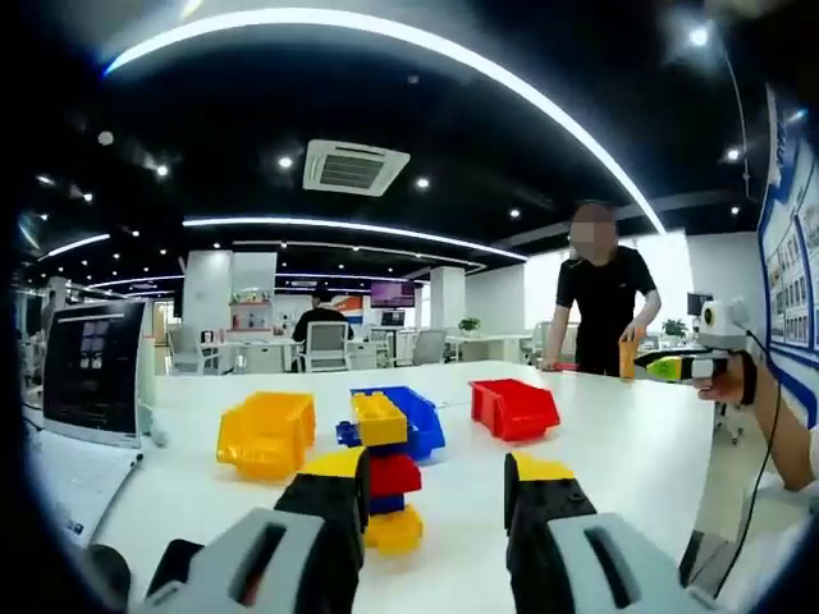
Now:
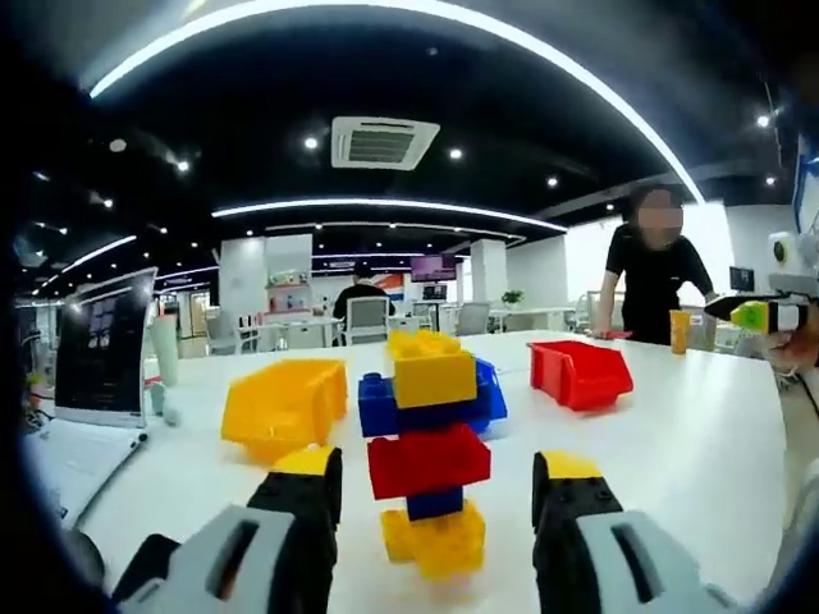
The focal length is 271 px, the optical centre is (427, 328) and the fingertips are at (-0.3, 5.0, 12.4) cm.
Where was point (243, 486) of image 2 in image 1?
[240, 501]
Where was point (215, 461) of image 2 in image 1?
[209, 480]
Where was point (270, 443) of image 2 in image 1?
[258, 465]
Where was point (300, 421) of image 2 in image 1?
[282, 448]
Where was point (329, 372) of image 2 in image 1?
[303, 407]
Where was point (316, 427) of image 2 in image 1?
[295, 453]
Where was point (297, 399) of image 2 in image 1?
[279, 430]
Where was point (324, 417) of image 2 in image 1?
[300, 444]
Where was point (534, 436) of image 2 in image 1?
[470, 461]
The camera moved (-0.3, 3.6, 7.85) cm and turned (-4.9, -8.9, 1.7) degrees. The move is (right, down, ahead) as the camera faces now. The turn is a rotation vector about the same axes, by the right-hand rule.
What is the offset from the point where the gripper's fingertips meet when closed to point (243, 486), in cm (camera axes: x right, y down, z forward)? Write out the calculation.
In image 1: (240, 501)
Lens distortion: too large to triangulate
Estimated depth ≈ 17.6 cm
Right of the camera ≈ -17.2 cm
Down from the camera ≈ 14.8 cm
Offset = (right, down, depth) − fingertips = (-17.2, 14.8, 17.6) − (-0.3, 5.0, 12.4) = (-16.9, 9.8, 5.2) cm
Is that point where the fingertips would close? no
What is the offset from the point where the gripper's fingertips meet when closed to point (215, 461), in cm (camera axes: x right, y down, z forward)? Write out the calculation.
In image 1: (209, 480)
Lens distortion: too large to triangulate
Estimated depth ≈ 20.3 cm
Right of the camera ≈ -23.6 cm
Down from the camera ≈ 14.7 cm
Offset = (right, down, depth) − fingertips = (-23.6, 14.7, 20.3) − (-0.3, 5.0, 12.4) = (-23.3, 9.7, 7.9) cm
Is that point where the fingertips would close? no
